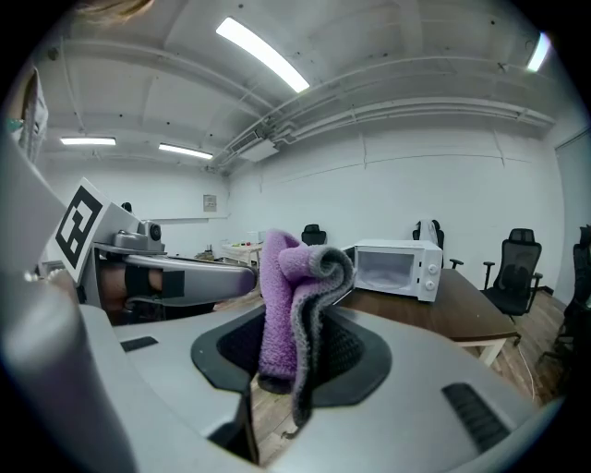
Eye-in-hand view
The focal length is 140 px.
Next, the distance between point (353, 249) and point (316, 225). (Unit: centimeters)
192.7 centimeters

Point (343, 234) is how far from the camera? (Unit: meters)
2.446 meters

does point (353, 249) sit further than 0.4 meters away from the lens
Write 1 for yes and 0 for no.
1

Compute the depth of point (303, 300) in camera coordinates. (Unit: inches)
3.0 inches

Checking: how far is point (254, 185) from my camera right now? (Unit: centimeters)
379.8 centimeters

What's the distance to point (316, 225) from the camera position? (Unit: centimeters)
260.5 centimeters

